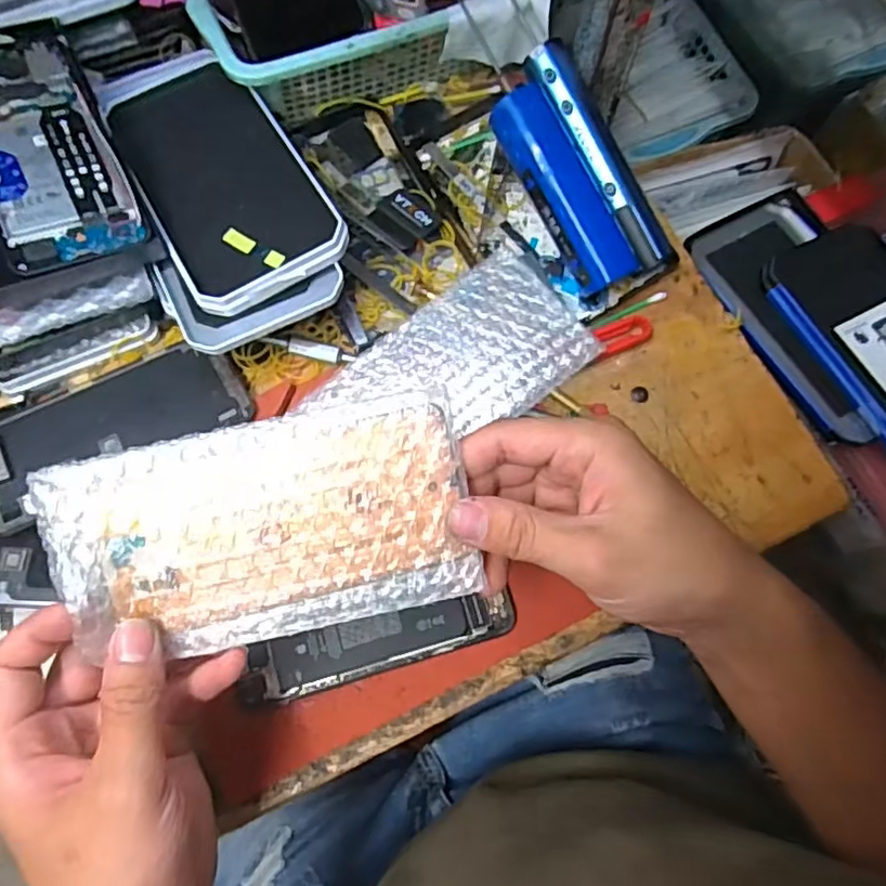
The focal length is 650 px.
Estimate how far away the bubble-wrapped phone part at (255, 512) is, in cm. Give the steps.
Endpoints: (49, 576), (465, 483)
Physical size ≈ 17.8 cm
Apparent size = sqrt((465 - 49)^2 + (576 - 483)^2) = 426 px
Depth = focal length * physical size / apparent size = 650 * 17.8 / 426 = 27.2 cm
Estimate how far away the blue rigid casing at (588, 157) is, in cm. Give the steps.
Endpoints: (534, 49), (654, 272)
Physical size ≈ 16.2 cm
Apparent size = sqrt((654 - 534)^2 + (272 - 49)^2) = 253 px
Depth = focal length * physical size / apparent size = 650 * 16.2 / 253 = 41.6 cm
